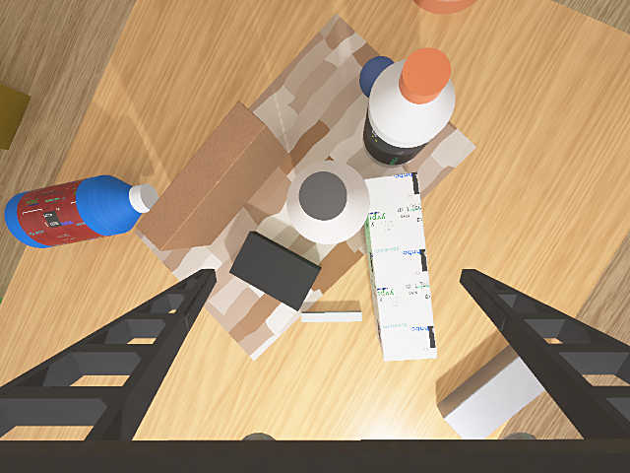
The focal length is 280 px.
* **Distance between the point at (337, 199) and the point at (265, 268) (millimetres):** 167
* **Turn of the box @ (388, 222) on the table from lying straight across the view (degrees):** 83
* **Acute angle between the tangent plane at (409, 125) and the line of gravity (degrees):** 36
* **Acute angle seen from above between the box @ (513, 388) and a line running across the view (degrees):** 44
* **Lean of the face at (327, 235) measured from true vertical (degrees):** 33
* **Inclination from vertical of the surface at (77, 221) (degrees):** 61
